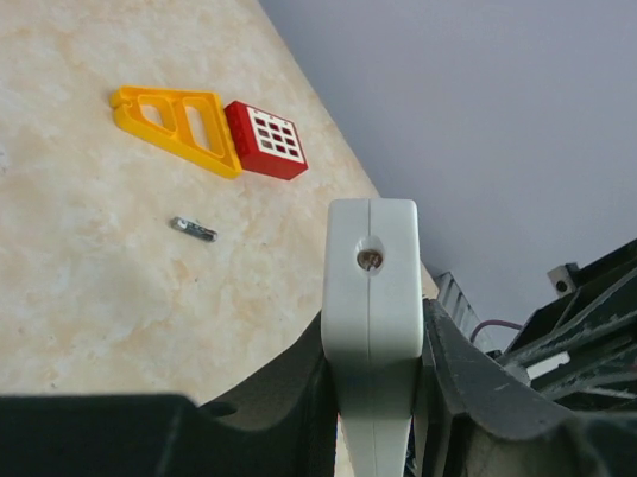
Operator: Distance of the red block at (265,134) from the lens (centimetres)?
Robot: 55.8 cm, roughly.
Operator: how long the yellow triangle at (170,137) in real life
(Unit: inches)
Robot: 4.5 in, roughly.
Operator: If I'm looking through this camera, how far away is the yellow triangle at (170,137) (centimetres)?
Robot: About 46.2 cm.
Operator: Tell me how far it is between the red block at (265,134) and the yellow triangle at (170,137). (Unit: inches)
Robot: Best guess: 4.6 in.
